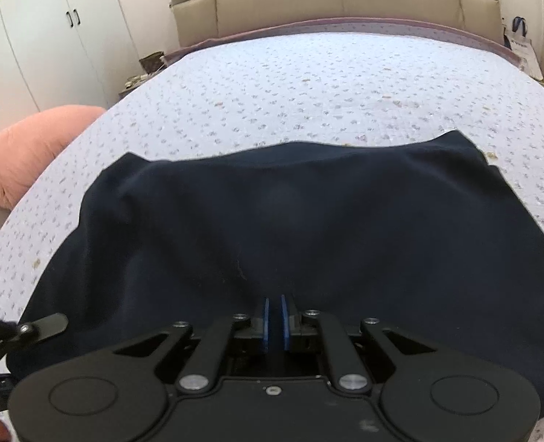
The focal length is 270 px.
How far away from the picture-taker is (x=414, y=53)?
732 mm

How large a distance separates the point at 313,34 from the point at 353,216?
1.279 meters

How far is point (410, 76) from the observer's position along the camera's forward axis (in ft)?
1.776

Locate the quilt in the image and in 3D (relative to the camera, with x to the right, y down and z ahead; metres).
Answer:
(308,84), at (0.079, -0.304, 0.545)

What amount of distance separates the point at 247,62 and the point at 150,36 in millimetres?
1366

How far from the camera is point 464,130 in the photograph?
13.80 inches

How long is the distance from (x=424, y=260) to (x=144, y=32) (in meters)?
2.212

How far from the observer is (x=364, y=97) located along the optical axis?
0.462 metres

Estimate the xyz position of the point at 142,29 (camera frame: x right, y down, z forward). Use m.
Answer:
(-0.954, -1.434, 1.457)

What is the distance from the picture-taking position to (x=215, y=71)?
2.601ft

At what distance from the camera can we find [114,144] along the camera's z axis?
54.0 cm

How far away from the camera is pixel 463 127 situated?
358mm

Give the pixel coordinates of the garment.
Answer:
[290,220]

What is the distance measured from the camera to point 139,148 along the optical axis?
1.571 feet

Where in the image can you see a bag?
(523,44)

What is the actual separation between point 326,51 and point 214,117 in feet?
1.868

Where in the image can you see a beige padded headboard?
[327, 4]

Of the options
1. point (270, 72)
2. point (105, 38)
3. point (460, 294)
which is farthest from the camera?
point (105, 38)

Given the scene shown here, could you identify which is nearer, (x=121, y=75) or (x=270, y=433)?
(x=270, y=433)

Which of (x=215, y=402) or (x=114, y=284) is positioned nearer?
(x=215, y=402)

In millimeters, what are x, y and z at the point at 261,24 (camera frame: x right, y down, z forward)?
(-62, -1044, 1154)

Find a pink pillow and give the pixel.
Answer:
(27,146)
